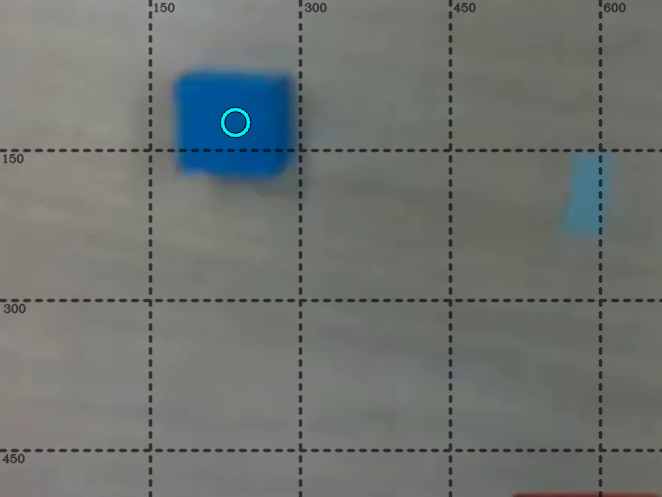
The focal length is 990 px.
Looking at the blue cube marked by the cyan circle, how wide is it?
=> 1.3 inches
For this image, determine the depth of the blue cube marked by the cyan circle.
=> 9.9 inches
